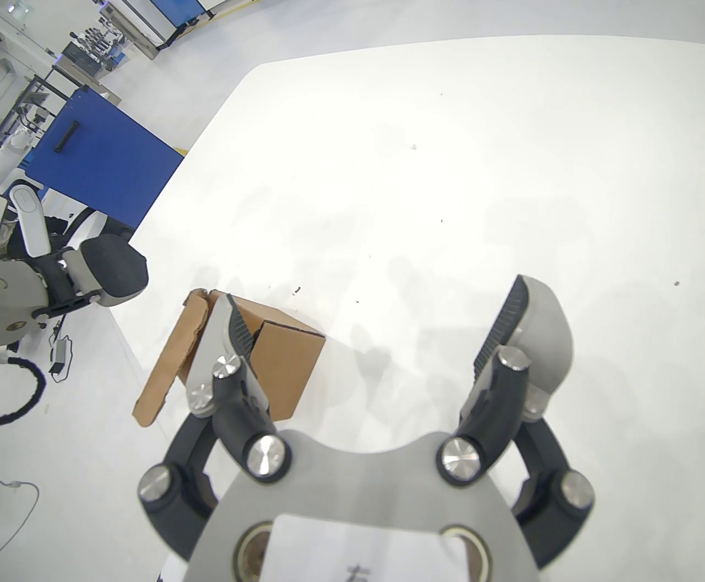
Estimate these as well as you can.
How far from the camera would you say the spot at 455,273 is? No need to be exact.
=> Roughly 23 cm
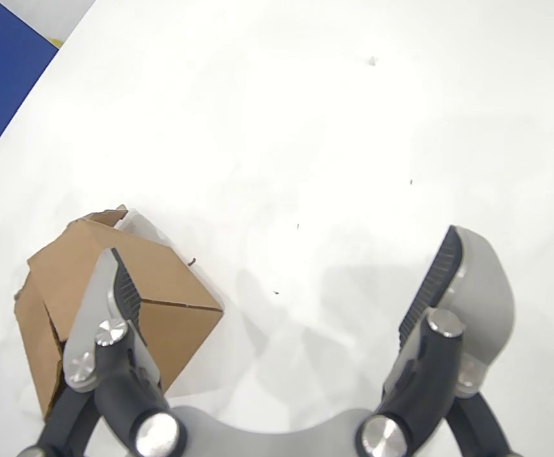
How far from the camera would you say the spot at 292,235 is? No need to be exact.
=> Roughly 21 cm
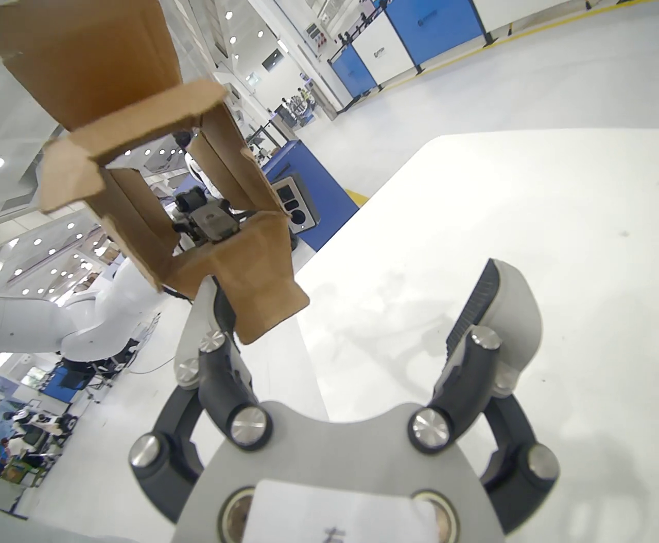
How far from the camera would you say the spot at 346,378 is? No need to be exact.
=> Roughly 37 cm
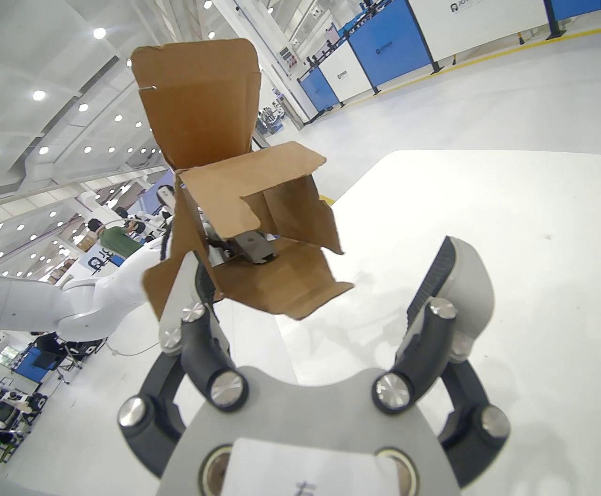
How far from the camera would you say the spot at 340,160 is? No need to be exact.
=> Roughly 304 cm
